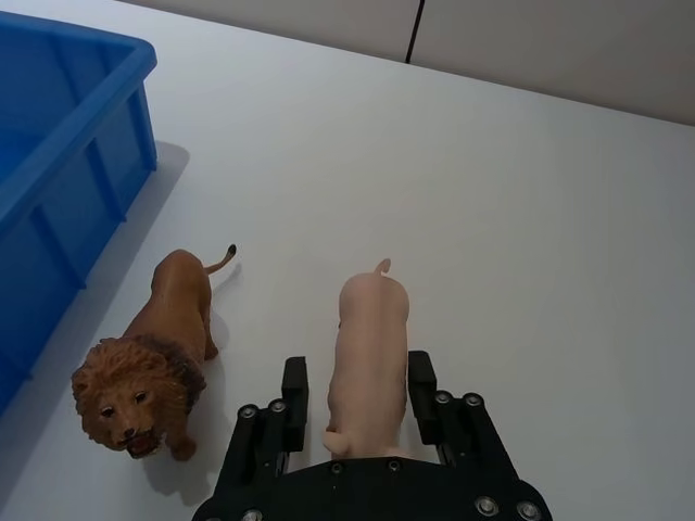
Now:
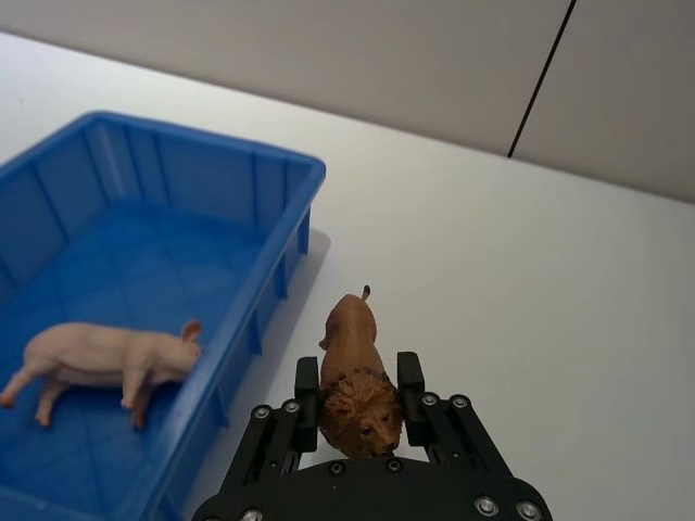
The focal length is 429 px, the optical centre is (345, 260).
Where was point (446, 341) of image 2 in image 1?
[326, 256]
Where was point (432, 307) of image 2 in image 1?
[310, 220]
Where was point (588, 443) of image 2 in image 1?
[481, 348]
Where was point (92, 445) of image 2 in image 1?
out of view
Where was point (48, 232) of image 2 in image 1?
out of view
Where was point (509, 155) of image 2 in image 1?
[406, 61]
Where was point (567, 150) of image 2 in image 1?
[465, 50]
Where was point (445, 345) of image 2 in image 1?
[324, 260]
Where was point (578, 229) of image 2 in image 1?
[476, 132]
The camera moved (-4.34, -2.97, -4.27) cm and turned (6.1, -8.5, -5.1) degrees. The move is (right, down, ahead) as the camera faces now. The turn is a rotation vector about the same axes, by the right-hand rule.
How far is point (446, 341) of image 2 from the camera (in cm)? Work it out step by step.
In image 1: (326, 256)
Lens distortion: small
Without the rotation = (326, 256) rotated by (-6.1, 8.5, 5.1) degrees = (388, 303)
Parallax in x = 388 - 446 = -58 px
Pixels from centre = 388 - 345 = 43 px
Depth = (focal length × move right - pixels from centre × move ahead) / parallax = (429 × (-4.34) - 43 × (-4.27)) / (-58) = (-1861.86 - (-183.61)) / (-58) = -1678.25 / (-58) = 28.9 cm
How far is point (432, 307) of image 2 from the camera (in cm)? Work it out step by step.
In image 1: (310, 220)
Lens distortion: small
Without the rotation = (310, 220) rotated by (-6.1, 8.5, 5.1) degrees = (375, 266)
Parallax in x = 375 - 432 = -57 px
Pixels from centre = 375 - 345 = 30 px
Depth = (focal length × move right - pixels from centre × move ahead) / parallax = (429 × (-4.34) - 30 × (-4.27)) / (-57) = (-1861.86 - (-128.1)) / (-57) = -1733.76 / (-57) = 30.4 cm
